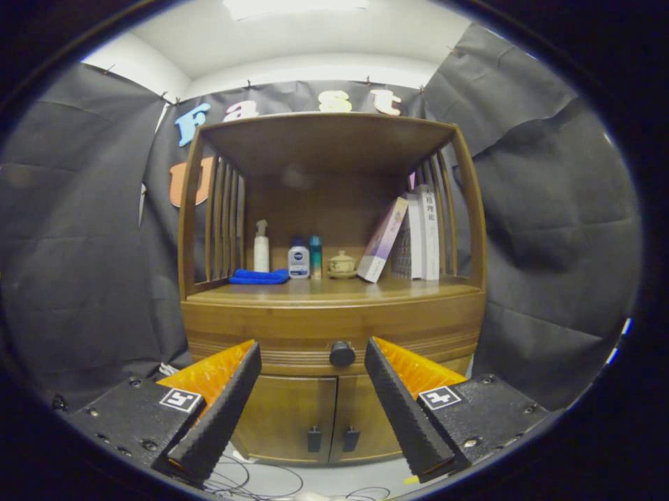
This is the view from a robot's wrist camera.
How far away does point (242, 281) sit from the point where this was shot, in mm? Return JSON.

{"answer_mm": 512}

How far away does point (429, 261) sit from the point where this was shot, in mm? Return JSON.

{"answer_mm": 514}

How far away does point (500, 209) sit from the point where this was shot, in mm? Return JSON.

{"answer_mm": 738}

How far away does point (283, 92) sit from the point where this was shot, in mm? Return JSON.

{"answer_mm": 1006}

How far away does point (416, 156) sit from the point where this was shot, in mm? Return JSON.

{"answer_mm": 527}

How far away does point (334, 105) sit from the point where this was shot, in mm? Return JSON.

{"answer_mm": 1030}

